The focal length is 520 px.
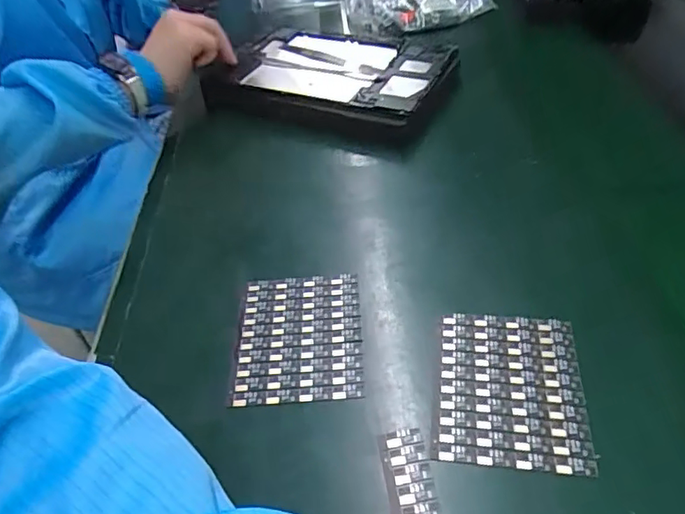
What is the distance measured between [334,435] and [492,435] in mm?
87

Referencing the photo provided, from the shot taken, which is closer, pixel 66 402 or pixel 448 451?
pixel 66 402

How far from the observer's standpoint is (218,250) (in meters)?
0.43

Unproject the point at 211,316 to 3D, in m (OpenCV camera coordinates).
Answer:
(-0.095, 0.043, 0.384)

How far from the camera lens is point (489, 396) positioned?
29.8 centimetres

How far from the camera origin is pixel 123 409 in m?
0.25

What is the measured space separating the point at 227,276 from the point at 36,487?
196mm

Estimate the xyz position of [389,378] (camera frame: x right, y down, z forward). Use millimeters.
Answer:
(29, 73, 312)

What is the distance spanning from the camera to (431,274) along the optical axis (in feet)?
1.24

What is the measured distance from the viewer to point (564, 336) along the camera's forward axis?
0.32 metres

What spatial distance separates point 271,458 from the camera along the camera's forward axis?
0.936 ft

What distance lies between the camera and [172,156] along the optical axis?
518 millimetres

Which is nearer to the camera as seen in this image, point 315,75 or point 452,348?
point 452,348

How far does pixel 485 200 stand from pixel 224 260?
8.41 inches

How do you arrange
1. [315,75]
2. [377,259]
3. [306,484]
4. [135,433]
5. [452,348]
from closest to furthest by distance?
[135,433] → [306,484] → [452,348] → [377,259] → [315,75]

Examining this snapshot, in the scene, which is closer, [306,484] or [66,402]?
[66,402]

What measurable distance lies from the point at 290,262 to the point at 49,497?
0.709 feet

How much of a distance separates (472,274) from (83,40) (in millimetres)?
540

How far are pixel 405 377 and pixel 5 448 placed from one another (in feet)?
0.66

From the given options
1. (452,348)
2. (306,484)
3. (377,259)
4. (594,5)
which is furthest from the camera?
(594,5)

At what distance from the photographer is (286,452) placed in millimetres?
288

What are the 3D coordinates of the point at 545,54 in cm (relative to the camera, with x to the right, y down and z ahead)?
(26.4, -26.3, 67.5)

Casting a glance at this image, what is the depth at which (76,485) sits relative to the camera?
0.22 m
